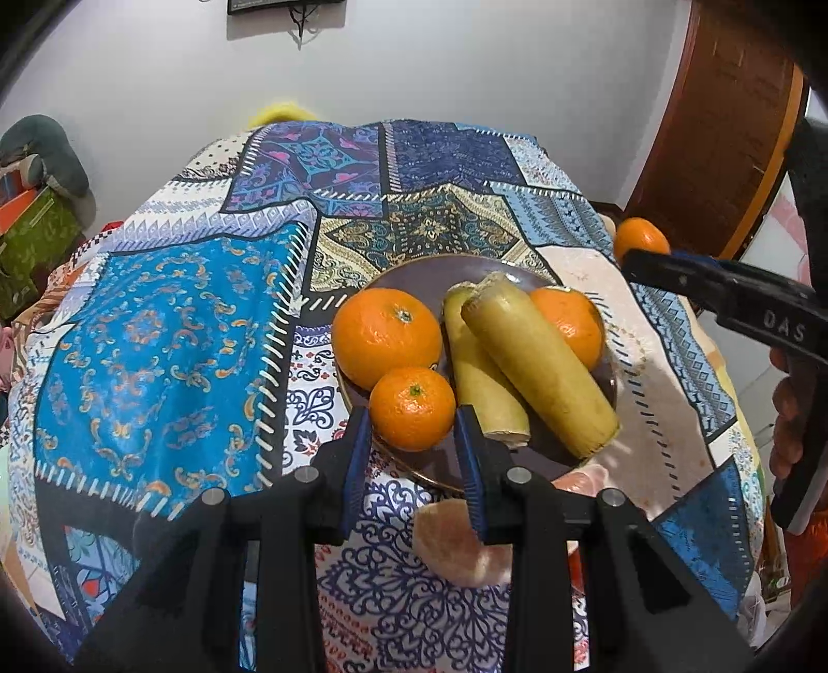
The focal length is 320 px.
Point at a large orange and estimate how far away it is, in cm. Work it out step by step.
Pixel: (383, 328)
Endpoints: (334, 352), (432, 314)
Apparent size = √((432 - 334)² + (352 - 314)²) = 105 px
Actual size ≈ 5.7 cm
Depth = focal length · actual size / apparent size = 320 · 5.7 / 105 = 17.4 cm
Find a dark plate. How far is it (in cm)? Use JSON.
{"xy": [427, 279], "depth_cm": 24.7}
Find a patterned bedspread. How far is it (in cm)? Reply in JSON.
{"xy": [174, 370], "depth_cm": 15.8}
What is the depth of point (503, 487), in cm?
7.4
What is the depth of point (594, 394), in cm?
14.1
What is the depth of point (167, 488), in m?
0.116
